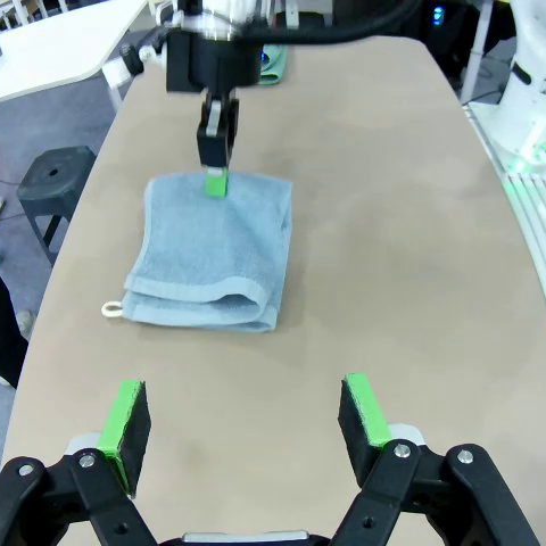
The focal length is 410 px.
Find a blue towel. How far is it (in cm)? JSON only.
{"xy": [208, 270], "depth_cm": 41.6}
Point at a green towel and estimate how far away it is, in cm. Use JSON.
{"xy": [274, 54], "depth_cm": 66.3}
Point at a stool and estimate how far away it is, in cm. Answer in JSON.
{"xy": [49, 190], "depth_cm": 128.2}
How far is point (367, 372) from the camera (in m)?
0.377
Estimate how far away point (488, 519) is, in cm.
6.7
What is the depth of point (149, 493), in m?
0.335
